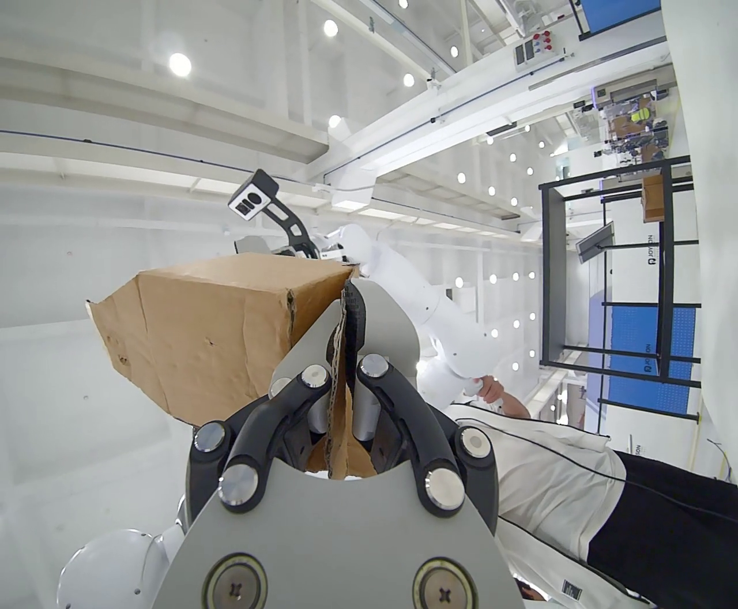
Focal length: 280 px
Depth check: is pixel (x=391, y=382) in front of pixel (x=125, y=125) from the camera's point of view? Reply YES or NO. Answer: YES
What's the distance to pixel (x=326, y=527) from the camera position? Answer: around 5 cm
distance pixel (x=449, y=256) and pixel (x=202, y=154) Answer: around 395 cm
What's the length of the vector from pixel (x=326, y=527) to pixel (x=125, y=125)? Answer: around 354 cm
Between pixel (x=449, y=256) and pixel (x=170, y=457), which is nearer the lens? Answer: pixel (x=170, y=457)
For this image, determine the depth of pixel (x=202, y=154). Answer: around 277 cm
